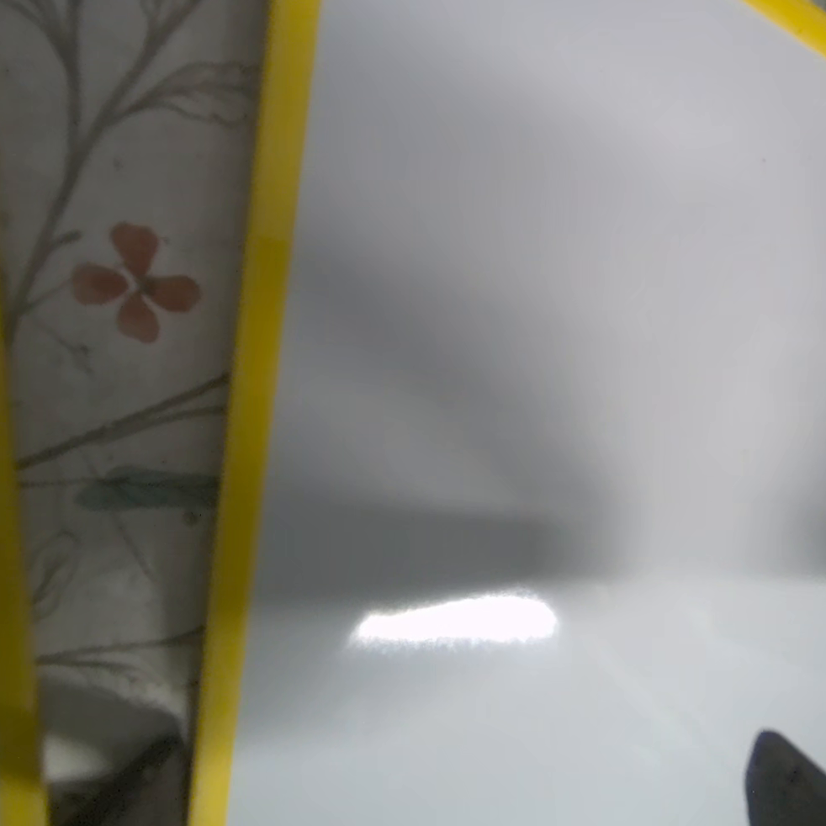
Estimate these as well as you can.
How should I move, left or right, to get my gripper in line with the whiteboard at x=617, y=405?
Right.

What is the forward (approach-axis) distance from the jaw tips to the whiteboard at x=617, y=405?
About 0.044m.

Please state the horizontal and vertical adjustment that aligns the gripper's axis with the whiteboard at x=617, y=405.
0.032m right / 0.042m up.

